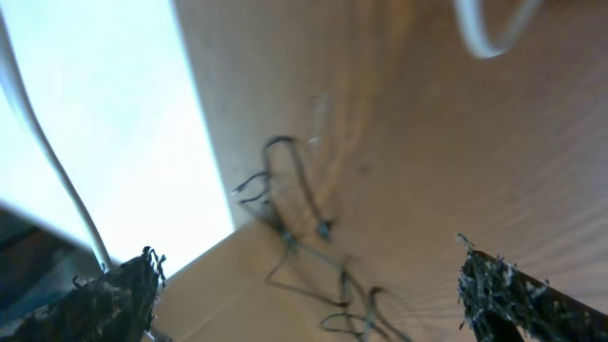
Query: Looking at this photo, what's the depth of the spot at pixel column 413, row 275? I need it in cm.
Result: The camera is 30.8 cm from the spot at pixel column 413, row 275.
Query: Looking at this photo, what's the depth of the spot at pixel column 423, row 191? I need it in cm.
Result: The camera is 22.9 cm from the spot at pixel column 423, row 191.
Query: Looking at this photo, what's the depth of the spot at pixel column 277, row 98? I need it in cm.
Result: The camera is 33.7 cm from the spot at pixel column 277, row 98.
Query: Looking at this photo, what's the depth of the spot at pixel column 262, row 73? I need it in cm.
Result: The camera is 33.1 cm from the spot at pixel column 262, row 73.
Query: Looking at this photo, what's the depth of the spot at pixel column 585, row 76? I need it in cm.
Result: The camera is 11.8 cm from the spot at pixel column 585, row 76.
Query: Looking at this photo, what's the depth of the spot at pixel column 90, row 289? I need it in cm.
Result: The camera is 7.5 cm from the spot at pixel column 90, row 289.
